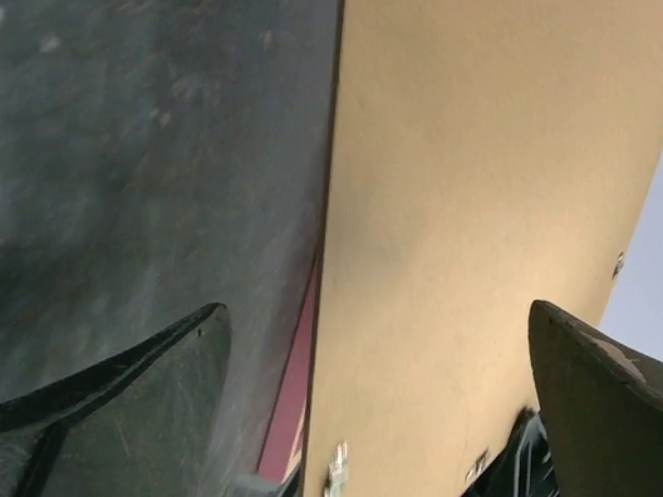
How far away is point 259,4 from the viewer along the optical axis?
0.194 m

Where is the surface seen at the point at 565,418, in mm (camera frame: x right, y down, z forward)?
(51, 37, 113)

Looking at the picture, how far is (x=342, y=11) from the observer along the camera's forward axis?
0.361 ft

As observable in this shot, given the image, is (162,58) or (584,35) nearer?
(162,58)

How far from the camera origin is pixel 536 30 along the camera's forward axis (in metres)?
0.166

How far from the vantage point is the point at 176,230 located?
0.180 meters

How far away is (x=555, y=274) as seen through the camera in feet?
0.881

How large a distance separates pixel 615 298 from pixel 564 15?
70.2 cm

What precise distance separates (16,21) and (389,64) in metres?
0.073

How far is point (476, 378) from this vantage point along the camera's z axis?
0.240 metres

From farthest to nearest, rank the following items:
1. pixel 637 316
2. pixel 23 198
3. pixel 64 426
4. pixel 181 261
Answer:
pixel 637 316 > pixel 181 261 > pixel 23 198 > pixel 64 426

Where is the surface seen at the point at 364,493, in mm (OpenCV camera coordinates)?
(13, 89, 197)

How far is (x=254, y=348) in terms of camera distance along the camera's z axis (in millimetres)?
307

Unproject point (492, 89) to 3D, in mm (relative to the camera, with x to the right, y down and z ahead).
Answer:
(49, -48, 160)

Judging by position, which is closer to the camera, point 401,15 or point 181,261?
point 401,15

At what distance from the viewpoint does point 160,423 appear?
106 mm

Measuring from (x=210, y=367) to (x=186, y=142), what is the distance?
2.88 inches

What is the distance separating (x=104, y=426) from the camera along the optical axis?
86mm

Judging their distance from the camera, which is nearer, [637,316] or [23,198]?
[23,198]

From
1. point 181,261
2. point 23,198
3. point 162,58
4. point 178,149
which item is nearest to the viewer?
point 23,198

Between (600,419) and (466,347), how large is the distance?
12.3 cm

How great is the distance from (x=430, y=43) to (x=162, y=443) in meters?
0.107

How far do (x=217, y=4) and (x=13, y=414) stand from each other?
12.9cm
